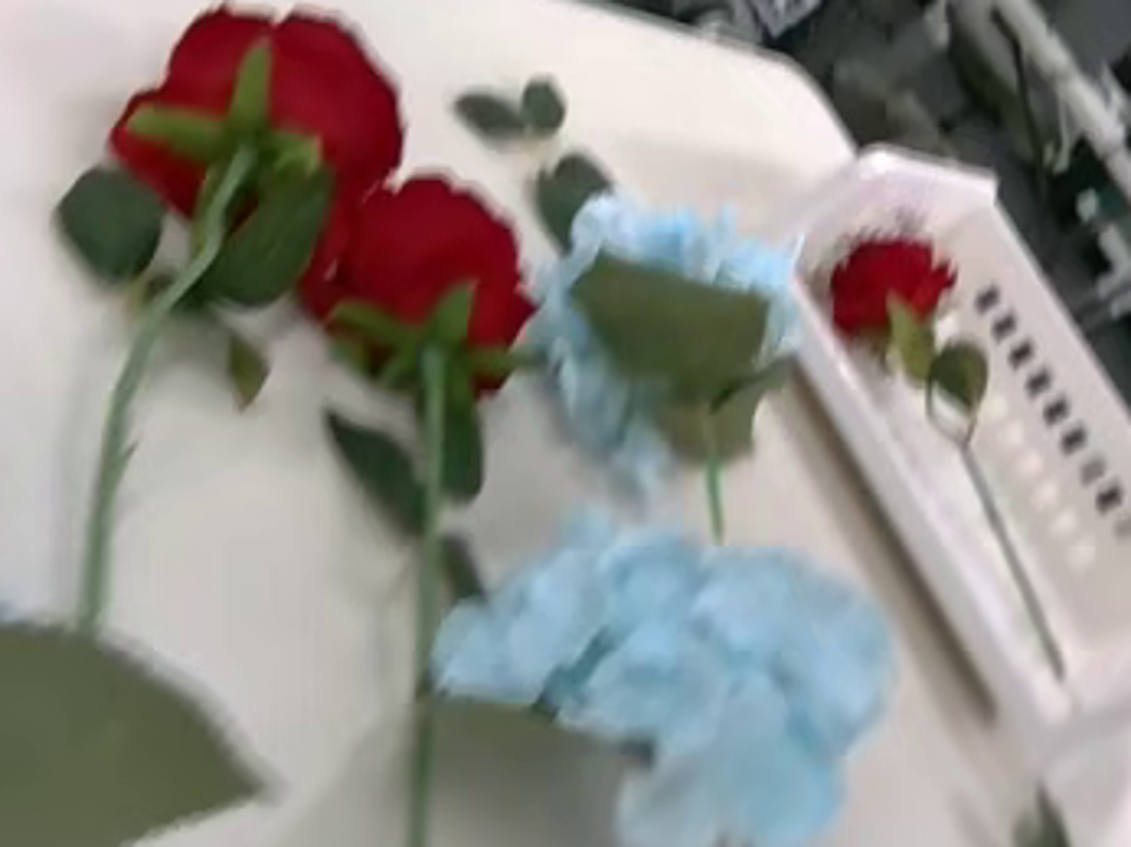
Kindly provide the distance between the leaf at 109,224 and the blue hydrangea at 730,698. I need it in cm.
approximately 25.6 centimeters
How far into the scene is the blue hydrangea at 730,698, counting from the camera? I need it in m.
approximately 0.404 meters
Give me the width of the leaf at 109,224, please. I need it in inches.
approximately 1.4 inches
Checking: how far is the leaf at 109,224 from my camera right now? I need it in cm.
approximately 42.4 centimeters
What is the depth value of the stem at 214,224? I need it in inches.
approximately 17.2 inches
